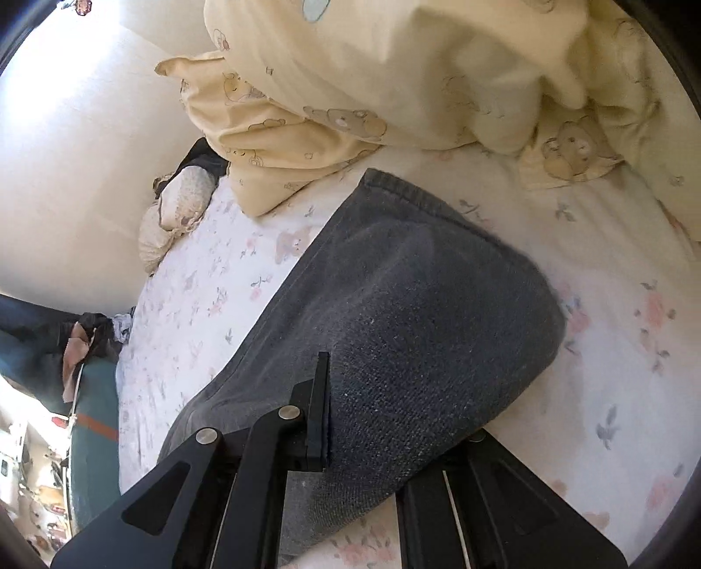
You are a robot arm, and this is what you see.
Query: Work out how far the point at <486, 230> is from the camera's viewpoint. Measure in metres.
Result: 0.169 m
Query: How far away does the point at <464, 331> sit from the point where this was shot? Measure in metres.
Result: 0.102 m
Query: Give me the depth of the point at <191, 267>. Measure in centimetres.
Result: 60.5 cm
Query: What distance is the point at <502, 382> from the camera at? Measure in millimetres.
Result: 83 mm
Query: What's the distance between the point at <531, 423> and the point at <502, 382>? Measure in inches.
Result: 2.5 in
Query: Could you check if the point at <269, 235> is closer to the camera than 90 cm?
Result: yes
